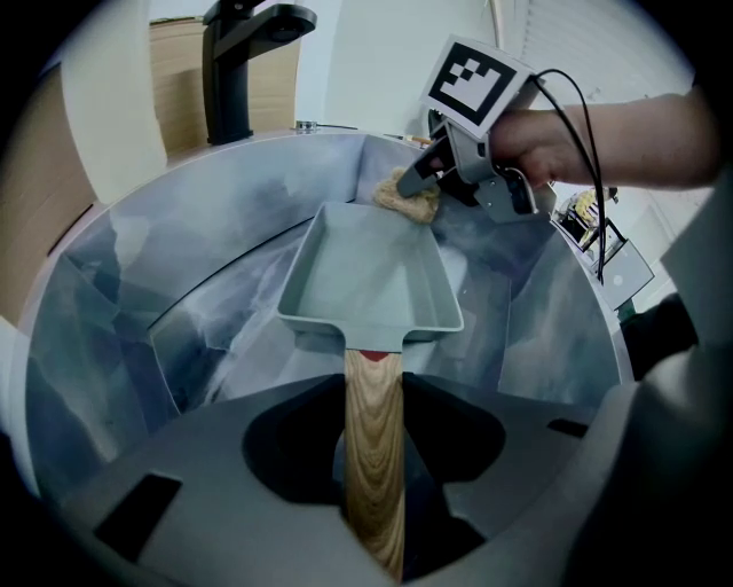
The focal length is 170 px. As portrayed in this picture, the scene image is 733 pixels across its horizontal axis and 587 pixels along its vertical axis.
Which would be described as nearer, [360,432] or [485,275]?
[360,432]

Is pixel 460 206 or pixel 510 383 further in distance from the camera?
pixel 460 206

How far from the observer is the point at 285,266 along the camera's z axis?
0.676 feet

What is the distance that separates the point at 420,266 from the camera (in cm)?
23.4

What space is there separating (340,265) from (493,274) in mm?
246

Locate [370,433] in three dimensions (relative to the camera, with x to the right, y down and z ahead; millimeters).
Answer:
(1, 78, 77)

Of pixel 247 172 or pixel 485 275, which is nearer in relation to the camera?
pixel 247 172

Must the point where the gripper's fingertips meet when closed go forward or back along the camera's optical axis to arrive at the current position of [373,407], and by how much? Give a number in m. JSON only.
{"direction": "back", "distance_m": 0.021}

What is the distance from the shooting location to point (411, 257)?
9.66 inches

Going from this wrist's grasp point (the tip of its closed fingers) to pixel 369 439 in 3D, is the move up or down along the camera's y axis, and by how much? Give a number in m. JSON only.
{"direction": "down", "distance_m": 0.026}

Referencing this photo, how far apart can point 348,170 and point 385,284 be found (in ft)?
0.732

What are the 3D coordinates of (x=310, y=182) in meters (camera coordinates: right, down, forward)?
(-0.086, -0.159, 0.224)

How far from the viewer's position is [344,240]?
248 mm

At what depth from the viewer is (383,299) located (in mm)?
193

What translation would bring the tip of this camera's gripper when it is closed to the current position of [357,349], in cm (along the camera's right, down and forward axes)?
(-1.6, -1.4, 0.1)

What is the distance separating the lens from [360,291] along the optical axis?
19.5 cm

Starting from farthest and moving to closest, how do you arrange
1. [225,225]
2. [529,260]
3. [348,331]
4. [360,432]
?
[529,260] → [225,225] → [348,331] → [360,432]

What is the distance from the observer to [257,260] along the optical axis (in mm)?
204

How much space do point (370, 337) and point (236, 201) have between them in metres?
0.202

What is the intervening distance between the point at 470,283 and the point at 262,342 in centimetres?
26.7

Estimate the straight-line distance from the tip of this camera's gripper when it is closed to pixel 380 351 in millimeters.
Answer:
12

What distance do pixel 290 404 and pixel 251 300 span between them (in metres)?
0.153

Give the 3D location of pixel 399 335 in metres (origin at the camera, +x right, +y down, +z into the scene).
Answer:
(0.023, 0.035, 0.130)

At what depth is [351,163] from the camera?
26.2 cm

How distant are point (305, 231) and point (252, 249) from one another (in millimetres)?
84

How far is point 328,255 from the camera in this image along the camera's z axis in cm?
22.4

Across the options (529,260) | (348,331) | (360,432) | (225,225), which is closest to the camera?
(360,432)
